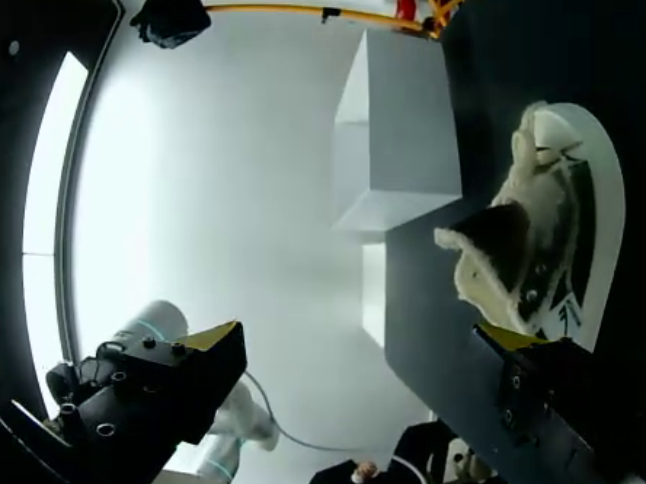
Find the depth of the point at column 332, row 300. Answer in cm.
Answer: 164.6
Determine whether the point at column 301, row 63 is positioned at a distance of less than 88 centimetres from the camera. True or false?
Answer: False.
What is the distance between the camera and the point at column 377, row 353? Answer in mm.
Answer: 1670
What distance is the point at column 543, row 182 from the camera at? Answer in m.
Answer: 0.169
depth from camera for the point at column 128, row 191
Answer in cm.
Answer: 154.0
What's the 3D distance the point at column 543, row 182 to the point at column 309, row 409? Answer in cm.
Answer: 178.0
